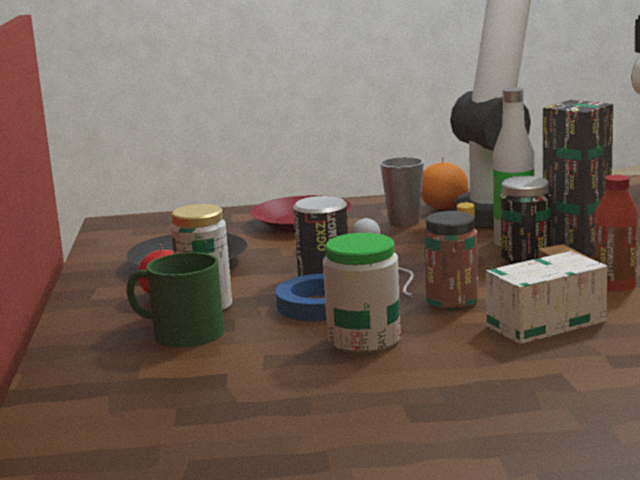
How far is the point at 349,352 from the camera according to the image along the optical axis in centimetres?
131.2

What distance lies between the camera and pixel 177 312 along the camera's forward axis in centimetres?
134.4

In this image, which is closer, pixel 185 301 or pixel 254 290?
pixel 185 301

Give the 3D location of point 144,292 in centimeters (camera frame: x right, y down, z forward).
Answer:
(-24.5, 7.3, 155.7)

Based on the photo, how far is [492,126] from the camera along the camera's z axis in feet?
5.571

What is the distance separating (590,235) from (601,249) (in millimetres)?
134

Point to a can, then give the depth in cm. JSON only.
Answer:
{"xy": [317, 230], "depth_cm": 151.4}

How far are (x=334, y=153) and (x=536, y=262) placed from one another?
8.834ft

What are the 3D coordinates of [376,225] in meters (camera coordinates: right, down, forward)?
(0.085, -0.022, 1.683)

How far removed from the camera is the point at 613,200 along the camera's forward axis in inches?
56.18

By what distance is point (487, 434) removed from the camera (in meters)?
1.098

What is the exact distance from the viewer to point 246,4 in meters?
3.767

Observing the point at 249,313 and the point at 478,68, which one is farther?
the point at 478,68

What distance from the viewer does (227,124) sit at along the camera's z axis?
3.853 m

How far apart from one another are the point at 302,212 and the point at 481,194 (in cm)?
37.1

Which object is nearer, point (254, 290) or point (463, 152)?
point (254, 290)

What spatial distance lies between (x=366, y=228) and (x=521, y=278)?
404mm

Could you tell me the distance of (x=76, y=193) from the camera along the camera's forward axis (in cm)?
372.9
